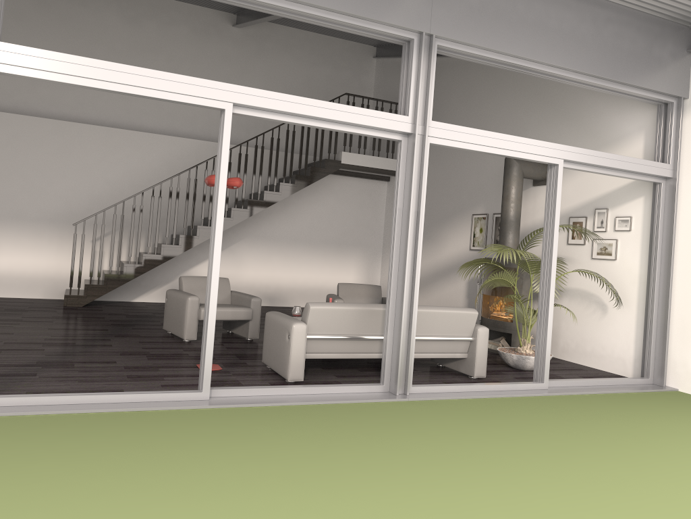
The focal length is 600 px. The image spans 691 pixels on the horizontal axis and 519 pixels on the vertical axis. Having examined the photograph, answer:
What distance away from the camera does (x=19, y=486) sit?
108 inches

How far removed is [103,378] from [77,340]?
1.81m

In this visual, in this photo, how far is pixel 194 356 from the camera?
19.9ft

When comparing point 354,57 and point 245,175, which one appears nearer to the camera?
point 245,175

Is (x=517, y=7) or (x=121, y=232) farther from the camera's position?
(x=121, y=232)

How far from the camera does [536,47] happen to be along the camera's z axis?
552 centimetres

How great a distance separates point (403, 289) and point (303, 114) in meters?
1.65

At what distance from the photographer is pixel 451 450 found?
3.73m

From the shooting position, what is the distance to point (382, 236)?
12.5 m

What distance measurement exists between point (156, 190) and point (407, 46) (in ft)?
22.3

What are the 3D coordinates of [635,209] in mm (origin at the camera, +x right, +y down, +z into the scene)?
(3327, -304, 6863)

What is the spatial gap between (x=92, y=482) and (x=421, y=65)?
3.87m

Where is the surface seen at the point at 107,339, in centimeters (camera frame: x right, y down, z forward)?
(-265, 115, 666)

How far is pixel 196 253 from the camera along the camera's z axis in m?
11.0

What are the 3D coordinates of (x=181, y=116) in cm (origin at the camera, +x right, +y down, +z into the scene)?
(-325, -237, 1183)

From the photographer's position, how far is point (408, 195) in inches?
199

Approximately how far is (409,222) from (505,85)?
5131 mm

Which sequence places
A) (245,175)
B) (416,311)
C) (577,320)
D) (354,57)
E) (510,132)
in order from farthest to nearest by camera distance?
1. (354,57)
2. (245,175)
3. (510,132)
4. (577,320)
5. (416,311)

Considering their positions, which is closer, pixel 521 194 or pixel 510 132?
pixel 521 194

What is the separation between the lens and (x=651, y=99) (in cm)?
638

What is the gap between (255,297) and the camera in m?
7.30

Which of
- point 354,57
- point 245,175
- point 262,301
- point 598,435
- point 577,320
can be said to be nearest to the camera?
point 598,435

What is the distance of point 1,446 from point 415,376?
12.2 ft
